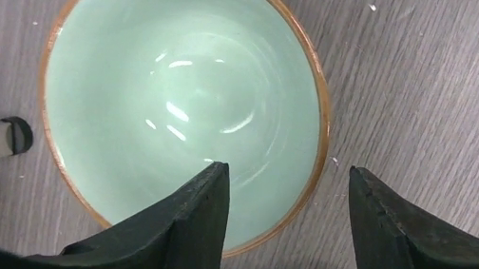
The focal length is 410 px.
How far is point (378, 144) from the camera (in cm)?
20.5
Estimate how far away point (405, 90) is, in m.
0.20
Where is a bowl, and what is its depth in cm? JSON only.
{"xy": [183, 87], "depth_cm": 20.1}
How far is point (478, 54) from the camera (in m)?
0.19
